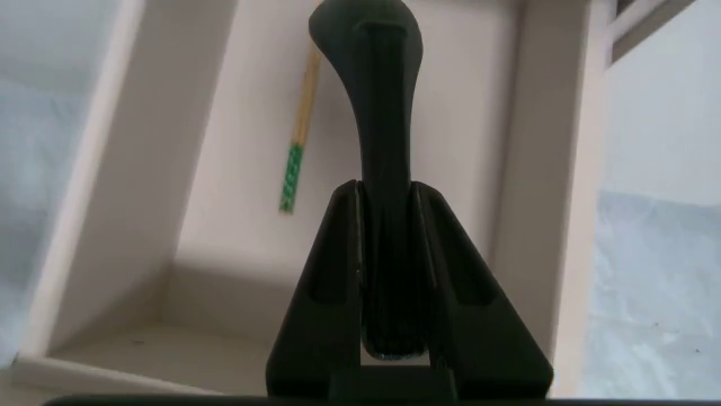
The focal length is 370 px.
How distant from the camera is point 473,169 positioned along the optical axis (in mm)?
369

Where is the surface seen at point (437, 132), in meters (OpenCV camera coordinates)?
(0.080, -0.071, 0.373)

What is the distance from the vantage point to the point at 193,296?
0.362 m

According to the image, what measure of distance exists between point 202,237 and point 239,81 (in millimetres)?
162

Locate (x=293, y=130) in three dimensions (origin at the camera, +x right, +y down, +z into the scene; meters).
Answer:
(-0.065, -0.072, 0.368)

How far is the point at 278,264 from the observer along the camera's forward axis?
364 millimetres

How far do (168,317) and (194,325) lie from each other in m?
0.027

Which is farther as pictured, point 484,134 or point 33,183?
point 33,183

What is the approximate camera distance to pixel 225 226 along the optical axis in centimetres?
37.3

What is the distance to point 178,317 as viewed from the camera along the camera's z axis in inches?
14.25

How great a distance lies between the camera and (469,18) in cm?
37.7

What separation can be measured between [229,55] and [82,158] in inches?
7.57

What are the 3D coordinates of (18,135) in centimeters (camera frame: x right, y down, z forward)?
(-69.3, -13.6, 74.7)

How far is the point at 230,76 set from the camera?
1.224ft

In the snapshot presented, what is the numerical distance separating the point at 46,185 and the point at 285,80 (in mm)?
664

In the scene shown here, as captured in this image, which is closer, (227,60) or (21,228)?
(227,60)

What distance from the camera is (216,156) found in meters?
0.372

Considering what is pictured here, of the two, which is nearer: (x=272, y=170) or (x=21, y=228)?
(x=272, y=170)

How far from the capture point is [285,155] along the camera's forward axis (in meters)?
0.372

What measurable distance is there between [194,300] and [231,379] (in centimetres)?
11.9

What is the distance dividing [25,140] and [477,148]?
0.883 metres
